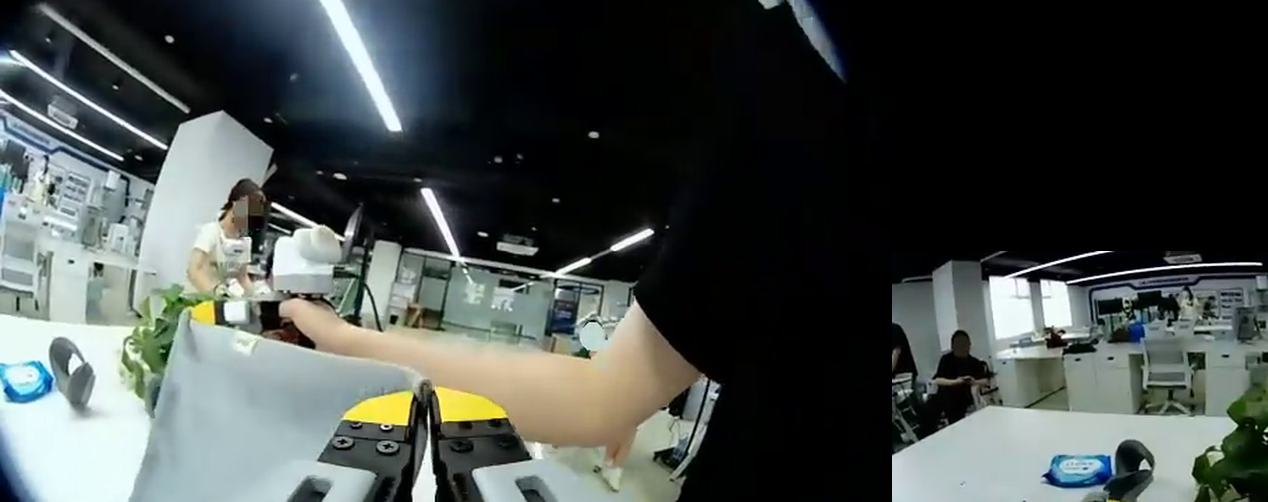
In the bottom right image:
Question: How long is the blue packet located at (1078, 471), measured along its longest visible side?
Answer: Estimated 16.8 cm.

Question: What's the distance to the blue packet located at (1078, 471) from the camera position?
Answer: About 64.3 cm from the camera.

